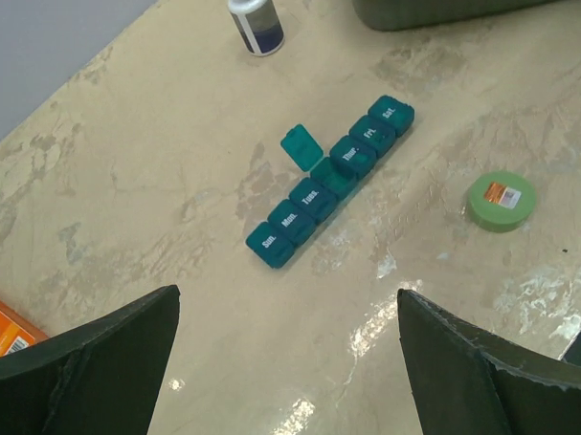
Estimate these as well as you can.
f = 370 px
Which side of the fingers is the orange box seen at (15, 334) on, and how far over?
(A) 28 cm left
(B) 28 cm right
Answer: A
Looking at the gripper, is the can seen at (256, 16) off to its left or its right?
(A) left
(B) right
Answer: A
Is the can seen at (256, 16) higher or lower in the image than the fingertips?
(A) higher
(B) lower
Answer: A
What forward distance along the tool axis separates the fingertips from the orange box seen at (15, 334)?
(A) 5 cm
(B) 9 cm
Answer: B
